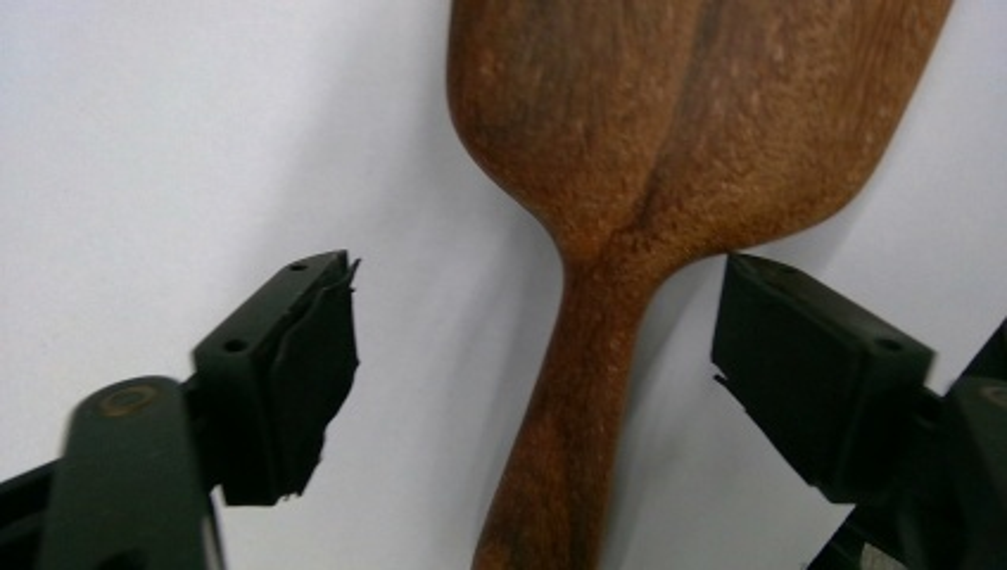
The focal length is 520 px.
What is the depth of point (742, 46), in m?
0.08
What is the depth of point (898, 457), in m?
0.07
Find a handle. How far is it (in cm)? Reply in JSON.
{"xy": [542, 528], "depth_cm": 11.5}
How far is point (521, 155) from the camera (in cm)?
9.6
